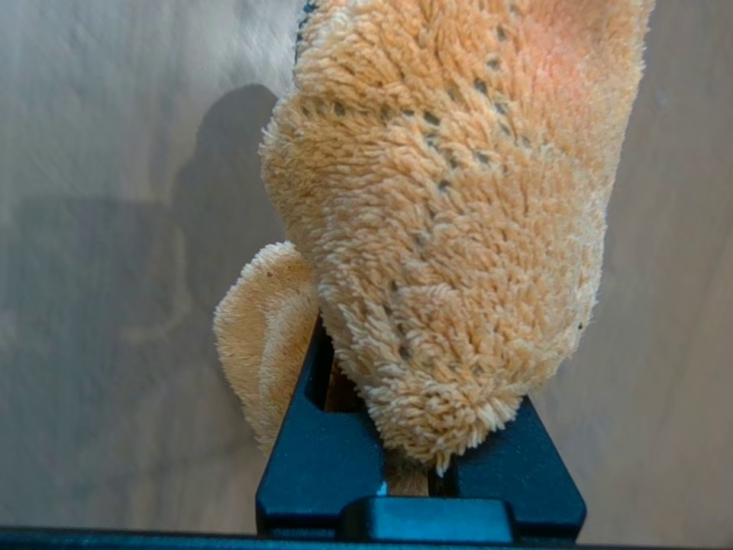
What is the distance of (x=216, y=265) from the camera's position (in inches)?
7.63

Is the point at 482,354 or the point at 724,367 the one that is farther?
the point at 724,367

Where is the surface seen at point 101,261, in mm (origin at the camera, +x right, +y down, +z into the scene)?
(-99, -5, 181)

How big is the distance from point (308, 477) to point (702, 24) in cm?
26.3

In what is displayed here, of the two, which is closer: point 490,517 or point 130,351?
point 490,517

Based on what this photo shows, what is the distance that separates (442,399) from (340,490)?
0.79 inches

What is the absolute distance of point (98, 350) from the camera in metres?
0.188

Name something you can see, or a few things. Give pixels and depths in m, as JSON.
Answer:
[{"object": "cloth", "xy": [453, 230], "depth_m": 0.073}, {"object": "floor", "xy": [18, 267], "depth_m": 0.175}]

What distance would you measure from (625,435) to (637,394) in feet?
0.079

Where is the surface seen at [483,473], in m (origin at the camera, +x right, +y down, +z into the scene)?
(0.018, 0.030, 0.075)

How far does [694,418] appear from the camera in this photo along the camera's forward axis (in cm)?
27.5

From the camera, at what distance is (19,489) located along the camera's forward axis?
0.622 feet

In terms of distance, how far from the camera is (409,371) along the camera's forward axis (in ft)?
0.246

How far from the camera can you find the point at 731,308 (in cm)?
26.4

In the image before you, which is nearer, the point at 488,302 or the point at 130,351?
the point at 488,302

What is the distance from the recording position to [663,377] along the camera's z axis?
26.3 centimetres

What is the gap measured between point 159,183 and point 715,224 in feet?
0.861

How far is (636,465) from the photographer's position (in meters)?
0.273
